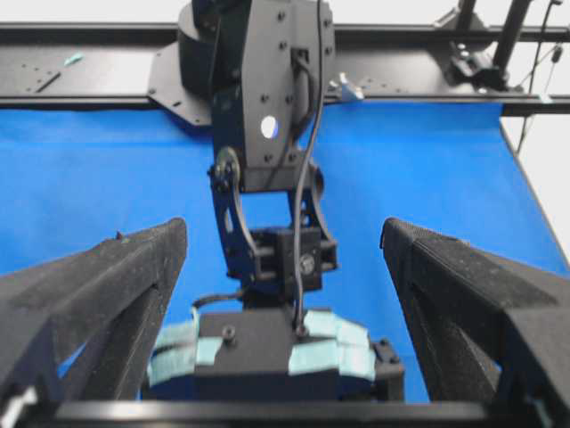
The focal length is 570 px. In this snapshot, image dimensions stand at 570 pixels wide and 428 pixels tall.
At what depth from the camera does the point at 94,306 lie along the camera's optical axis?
0.106 meters

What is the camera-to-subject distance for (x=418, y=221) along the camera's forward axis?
1.835 ft

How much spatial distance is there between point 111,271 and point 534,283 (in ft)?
0.266

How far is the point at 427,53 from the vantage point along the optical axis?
0.770 metres

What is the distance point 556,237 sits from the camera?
0.548 m

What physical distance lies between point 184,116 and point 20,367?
1.795ft

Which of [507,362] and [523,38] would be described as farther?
[523,38]

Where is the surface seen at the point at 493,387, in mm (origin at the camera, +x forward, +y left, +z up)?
(121, -47, -38)

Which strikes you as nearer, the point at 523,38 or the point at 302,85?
the point at 302,85

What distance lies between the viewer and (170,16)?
2.660 ft

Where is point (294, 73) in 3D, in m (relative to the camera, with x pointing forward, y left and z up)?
(0.304, -0.010, 0.073)

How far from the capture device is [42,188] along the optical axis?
0.572 meters

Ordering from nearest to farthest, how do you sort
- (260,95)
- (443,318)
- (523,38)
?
(443,318)
(260,95)
(523,38)

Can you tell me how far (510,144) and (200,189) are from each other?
35.1cm

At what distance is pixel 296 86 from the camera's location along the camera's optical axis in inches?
12.05

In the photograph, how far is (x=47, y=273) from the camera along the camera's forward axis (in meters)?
0.112

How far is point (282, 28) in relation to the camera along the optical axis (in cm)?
29.5

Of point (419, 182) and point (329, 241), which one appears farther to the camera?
point (419, 182)

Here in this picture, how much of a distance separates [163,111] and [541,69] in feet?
1.667

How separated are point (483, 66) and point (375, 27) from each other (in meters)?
0.157

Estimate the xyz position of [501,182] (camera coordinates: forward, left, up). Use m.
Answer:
(0.602, -0.241, 0.030)

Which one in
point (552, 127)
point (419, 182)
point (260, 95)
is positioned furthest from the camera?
point (552, 127)

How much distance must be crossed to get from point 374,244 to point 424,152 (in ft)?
0.503
